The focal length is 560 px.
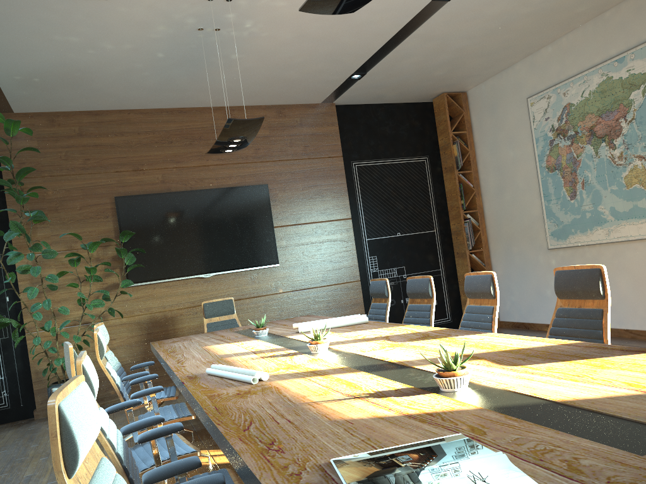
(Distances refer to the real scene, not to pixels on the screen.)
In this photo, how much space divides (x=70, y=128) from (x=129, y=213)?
4.18 feet

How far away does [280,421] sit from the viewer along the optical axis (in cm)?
204

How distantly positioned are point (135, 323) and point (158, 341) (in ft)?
5.06

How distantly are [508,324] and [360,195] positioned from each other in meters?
2.99

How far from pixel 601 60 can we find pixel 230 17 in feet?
13.9

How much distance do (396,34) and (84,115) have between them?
3991mm

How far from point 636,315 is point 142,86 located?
20.7ft

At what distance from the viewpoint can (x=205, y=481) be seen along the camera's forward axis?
187 cm

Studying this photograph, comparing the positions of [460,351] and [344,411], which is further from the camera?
[460,351]

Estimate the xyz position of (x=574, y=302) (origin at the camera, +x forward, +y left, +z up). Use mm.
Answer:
(3461, -1557, -217)

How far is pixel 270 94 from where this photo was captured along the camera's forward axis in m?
7.48

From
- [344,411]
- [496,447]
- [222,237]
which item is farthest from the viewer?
[222,237]

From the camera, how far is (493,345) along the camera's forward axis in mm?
2937

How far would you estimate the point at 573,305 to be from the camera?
346 cm

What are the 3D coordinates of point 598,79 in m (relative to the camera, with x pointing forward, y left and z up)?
(6.45, -3.18, 2.18)

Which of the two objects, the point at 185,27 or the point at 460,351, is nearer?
the point at 460,351

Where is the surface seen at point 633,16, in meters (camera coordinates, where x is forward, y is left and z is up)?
(5.96, -3.31, 2.69)

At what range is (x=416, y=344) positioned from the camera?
10.9ft

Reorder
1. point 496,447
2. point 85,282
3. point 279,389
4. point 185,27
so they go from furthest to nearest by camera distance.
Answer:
1. point 85,282
2. point 185,27
3. point 279,389
4. point 496,447

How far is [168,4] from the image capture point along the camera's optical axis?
15.5 feet

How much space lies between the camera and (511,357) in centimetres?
259

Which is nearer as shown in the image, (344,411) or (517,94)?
(344,411)

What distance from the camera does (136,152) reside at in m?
7.28
